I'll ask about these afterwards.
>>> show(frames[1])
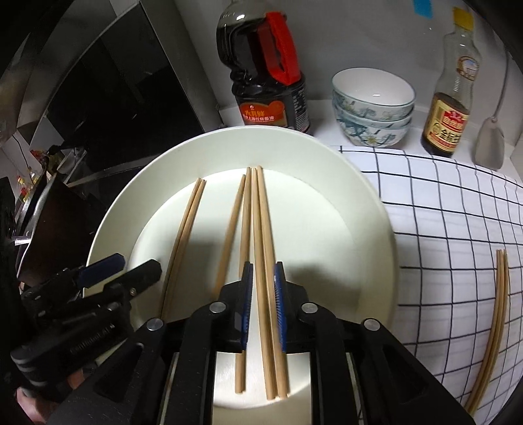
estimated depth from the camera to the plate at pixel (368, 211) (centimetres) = 13
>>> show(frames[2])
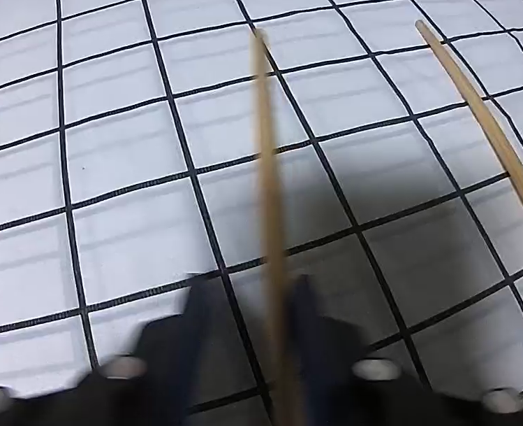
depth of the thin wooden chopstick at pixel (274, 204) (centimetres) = 15
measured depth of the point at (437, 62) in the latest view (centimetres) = 19
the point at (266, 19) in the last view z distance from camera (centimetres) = 20
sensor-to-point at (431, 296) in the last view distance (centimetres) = 13
